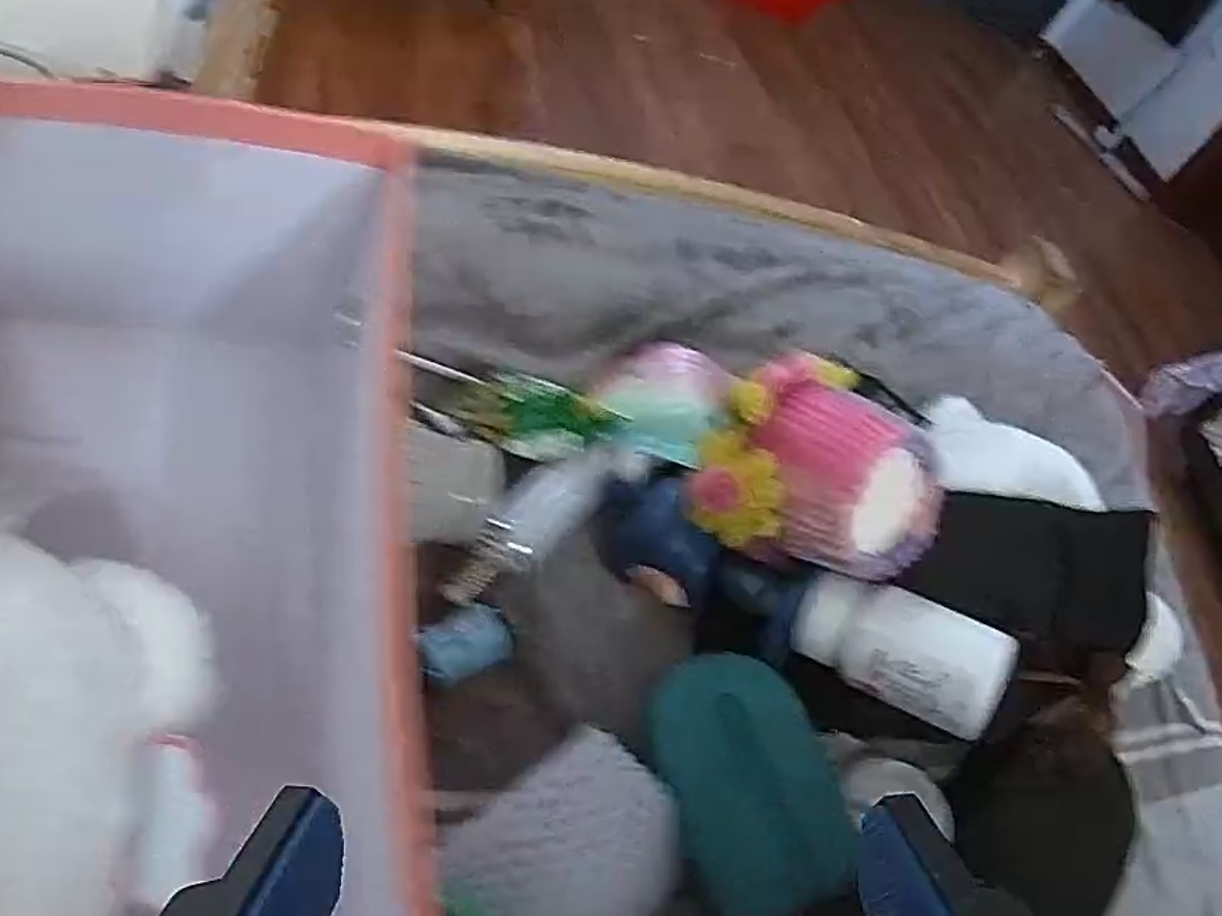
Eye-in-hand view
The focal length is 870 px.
A vertical line starts at the photo's centre and slides sideways. To reach a side edge without ever crossing the pink box near <393, 493>, which way should it slide, right or left?
right
Which of the pink knitted cup or the white bottle near <915, 655> would a wiper moving downward from the image's top border reach sooner?
the pink knitted cup
To centre the pink box near <393, 493> in view, should the wrist camera pan left or right?
left
